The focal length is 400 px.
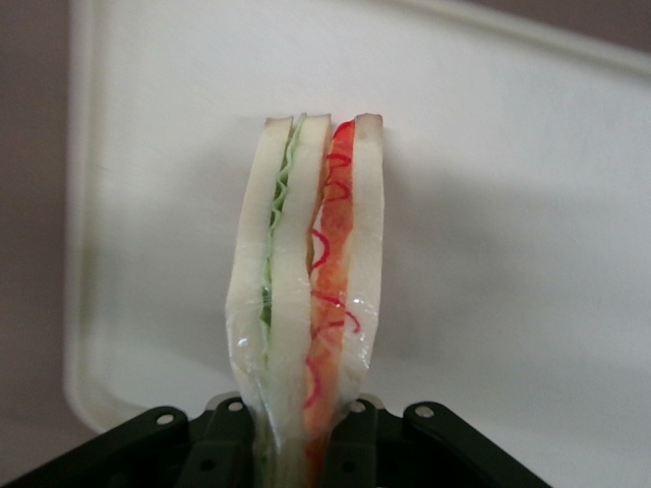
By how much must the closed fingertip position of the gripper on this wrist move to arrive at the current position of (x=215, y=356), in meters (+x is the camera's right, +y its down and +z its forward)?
(-0.054, 0.010, 0.066)

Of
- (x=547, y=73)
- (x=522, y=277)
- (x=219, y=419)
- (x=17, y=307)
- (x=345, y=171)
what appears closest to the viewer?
(x=219, y=419)

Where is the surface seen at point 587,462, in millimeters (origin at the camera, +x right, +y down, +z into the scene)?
(158, 129, 239)

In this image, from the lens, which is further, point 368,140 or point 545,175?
point 545,175

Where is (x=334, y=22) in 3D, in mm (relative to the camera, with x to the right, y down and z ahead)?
(3, -97, 167)

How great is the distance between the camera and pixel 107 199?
0.659 ft

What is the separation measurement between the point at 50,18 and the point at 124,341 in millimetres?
166

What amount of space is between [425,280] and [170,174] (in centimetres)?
13.8

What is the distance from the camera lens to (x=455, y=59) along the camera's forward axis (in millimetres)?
170

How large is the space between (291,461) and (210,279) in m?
0.129

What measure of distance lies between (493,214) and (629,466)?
185 millimetres

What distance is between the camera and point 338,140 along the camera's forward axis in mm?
144

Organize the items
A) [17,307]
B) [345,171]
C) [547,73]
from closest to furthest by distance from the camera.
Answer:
[345,171] < [547,73] < [17,307]

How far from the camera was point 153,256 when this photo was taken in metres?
0.210

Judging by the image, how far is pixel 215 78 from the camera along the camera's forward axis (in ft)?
0.584

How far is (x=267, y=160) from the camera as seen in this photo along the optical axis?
14.1 centimetres

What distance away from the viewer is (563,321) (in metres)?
0.208

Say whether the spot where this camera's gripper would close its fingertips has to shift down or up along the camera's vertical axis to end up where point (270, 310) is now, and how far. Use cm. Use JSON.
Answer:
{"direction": "up", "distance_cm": 3.5}

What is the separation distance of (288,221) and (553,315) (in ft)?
0.528

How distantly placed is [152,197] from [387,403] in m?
0.169

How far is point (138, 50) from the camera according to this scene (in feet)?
0.576

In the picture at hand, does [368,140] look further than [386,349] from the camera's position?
No

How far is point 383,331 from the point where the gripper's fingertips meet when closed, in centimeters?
6.3

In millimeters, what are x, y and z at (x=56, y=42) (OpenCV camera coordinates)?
(-123, -94, 178)

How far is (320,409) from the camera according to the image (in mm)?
104

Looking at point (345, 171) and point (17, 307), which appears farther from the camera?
point (17, 307)

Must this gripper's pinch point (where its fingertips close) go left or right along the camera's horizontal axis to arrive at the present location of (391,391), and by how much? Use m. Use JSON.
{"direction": "right", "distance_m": 0.047}
